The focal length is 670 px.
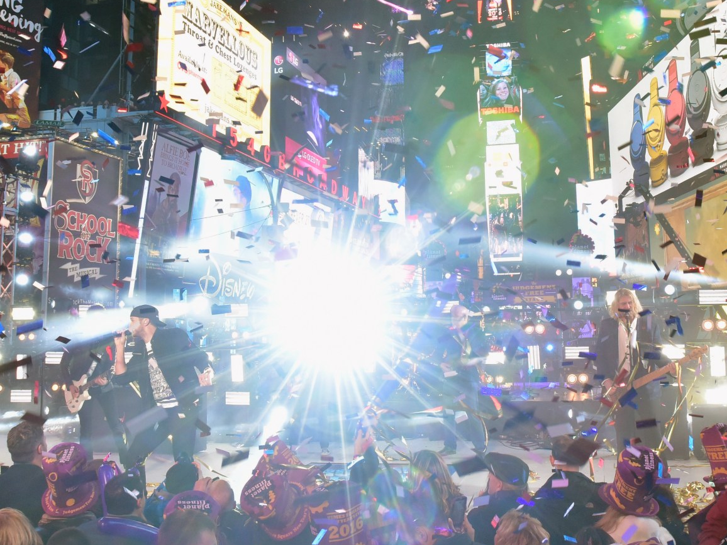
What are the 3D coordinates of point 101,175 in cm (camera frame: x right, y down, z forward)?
(-559, -221, 1558)

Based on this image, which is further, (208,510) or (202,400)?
(202,400)

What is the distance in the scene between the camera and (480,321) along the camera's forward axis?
52.0ft

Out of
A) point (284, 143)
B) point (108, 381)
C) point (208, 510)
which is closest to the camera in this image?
point (208, 510)

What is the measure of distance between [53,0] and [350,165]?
17522mm

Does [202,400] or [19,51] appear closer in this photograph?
[202,400]

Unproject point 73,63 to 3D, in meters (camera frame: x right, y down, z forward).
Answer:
(-10.05, -7.52, 25.04)

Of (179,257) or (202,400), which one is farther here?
(179,257)

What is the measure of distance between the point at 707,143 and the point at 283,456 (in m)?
19.3

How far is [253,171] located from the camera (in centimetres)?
2229

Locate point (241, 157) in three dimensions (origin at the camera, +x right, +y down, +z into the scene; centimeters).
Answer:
(-356, -357, 2095)

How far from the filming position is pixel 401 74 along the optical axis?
4656cm

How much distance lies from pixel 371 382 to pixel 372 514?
1209 cm

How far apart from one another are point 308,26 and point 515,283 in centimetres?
1719

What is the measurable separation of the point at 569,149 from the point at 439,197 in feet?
38.0

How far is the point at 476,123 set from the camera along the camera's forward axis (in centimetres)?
4830

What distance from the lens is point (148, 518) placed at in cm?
477

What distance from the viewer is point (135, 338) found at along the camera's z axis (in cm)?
937

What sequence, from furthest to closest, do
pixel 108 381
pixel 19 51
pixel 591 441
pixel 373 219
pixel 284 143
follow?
pixel 373 219 > pixel 284 143 > pixel 19 51 > pixel 108 381 > pixel 591 441

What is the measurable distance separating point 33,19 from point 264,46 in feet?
24.7

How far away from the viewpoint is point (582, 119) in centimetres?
4663

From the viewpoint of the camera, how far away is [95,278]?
1533cm

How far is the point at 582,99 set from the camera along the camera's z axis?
46457mm
